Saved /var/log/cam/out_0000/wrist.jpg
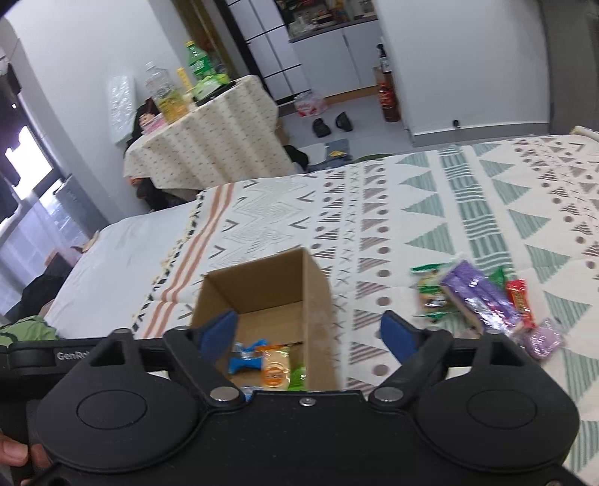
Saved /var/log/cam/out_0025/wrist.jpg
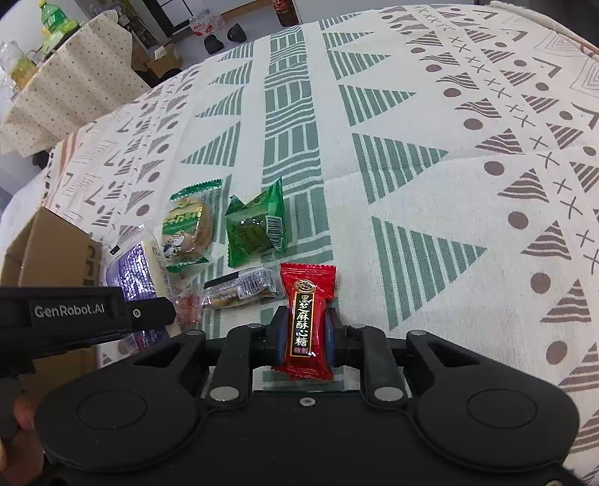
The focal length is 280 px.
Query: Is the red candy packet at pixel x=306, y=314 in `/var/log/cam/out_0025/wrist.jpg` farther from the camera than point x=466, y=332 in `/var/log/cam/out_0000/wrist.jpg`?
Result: no
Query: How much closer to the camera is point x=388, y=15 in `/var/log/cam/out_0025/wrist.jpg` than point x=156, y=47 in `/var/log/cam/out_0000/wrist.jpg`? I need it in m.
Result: 0.89 metres
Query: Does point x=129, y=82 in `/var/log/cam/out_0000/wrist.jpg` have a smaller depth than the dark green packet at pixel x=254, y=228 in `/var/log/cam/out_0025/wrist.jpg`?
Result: no
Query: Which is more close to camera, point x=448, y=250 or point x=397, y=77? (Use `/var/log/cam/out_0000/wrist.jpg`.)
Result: point x=448, y=250
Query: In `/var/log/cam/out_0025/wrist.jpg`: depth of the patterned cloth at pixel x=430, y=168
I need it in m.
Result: 0.19 metres
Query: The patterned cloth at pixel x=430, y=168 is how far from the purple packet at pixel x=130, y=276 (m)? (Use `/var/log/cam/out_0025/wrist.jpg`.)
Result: 0.23 metres
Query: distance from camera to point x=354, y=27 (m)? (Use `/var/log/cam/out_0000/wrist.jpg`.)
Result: 1.93 metres
